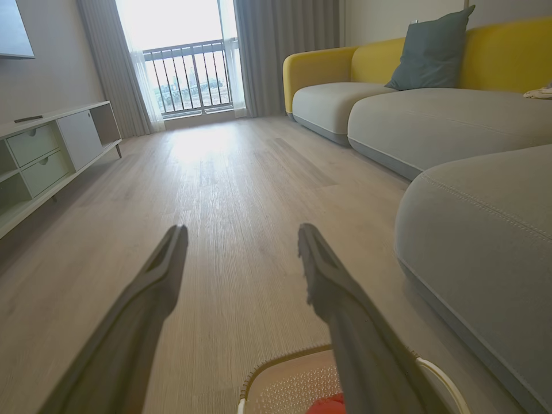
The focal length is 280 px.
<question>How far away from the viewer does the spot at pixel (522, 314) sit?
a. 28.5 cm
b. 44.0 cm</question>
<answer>b. 44.0 cm</answer>
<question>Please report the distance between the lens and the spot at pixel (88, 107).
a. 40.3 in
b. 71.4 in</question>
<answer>b. 71.4 in</answer>
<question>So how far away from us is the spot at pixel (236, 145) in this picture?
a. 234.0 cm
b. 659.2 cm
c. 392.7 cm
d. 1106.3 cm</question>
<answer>a. 234.0 cm</answer>
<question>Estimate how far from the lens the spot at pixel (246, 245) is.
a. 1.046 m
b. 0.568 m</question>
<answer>a. 1.046 m</answer>
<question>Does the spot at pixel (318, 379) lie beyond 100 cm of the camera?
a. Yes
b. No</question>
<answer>b. No</answer>
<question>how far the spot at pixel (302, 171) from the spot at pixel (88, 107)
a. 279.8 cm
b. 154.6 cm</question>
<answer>b. 154.6 cm</answer>
